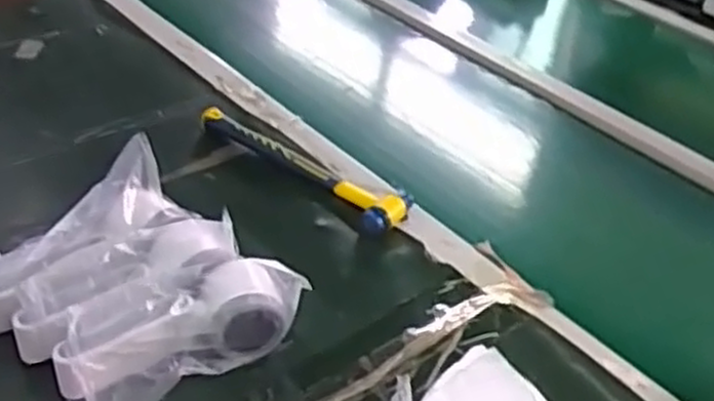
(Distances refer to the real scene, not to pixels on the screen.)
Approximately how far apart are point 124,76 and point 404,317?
1.539 ft

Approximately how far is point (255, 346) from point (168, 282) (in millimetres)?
80

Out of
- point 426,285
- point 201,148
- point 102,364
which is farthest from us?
point 201,148

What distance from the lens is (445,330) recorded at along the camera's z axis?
650 millimetres

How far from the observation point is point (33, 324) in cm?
55.7

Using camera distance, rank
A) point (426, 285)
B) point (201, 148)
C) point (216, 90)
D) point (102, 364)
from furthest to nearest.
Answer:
point (216, 90)
point (201, 148)
point (426, 285)
point (102, 364)

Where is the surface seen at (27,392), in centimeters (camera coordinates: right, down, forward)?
(-23.3, 13.6, 56.6)

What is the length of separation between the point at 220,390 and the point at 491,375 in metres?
0.20

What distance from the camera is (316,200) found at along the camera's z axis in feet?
2.52

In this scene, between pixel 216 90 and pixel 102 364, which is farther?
pixel 216 90

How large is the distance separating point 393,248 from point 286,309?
0.17 m

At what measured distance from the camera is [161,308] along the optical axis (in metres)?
0.57

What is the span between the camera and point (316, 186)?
78.1 centimetres

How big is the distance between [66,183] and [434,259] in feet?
1.17

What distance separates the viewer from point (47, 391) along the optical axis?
0.57 m

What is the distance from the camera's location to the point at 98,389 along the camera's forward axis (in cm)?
55.3

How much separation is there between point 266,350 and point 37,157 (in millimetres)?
323

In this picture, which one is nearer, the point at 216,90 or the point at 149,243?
the point at 149,243

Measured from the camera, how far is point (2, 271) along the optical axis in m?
0.58

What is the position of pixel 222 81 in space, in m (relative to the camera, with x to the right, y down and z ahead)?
(-0.158, -0.139, 0.938)

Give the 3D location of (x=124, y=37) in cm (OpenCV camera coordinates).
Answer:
(-29.1, -20.4, 99.3)

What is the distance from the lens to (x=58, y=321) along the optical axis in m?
0.56

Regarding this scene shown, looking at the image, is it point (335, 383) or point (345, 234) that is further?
point (345, 234)
